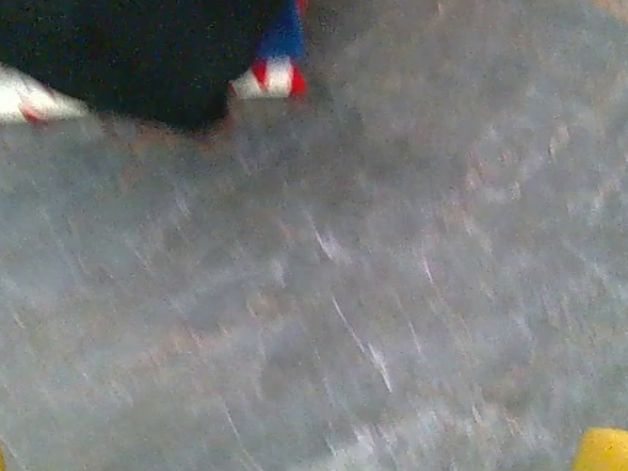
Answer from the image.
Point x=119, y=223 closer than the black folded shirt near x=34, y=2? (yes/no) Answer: No.
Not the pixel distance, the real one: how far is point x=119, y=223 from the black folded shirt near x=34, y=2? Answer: In the real scene, point x=119, y=223 and the black folded shirt near x=34, y=2 are separated by 7.1 centimeters, point to point.
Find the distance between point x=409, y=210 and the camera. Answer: Point x=409, y=210 appears at a camera distance of 18.3 centimeters.
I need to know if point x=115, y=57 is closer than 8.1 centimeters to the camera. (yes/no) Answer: No.
